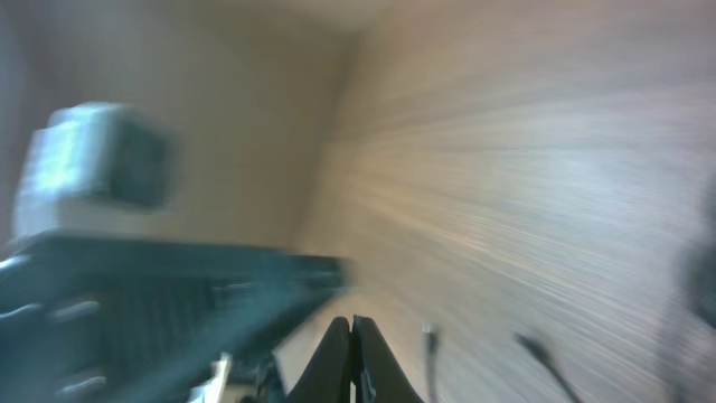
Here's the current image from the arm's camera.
Question: How far is the surface at 616,111 from where the picture was taken? (in centimetres)
Answer: approx. 25.3 centimeters

Question: How far is the surface at 596,36 from where the picture was taken? (in centimetres)
Answer: approx. 28.2 centimeters

Question: How far is the surface at 288,203 from where the picture was taken? (in centimetres)
Answer: approx. 94.7 centimeters

Question: How far is the surface at 650,181 from where the picture was taken? (in centimetres)
Answer: approx. 22.4 centimeters

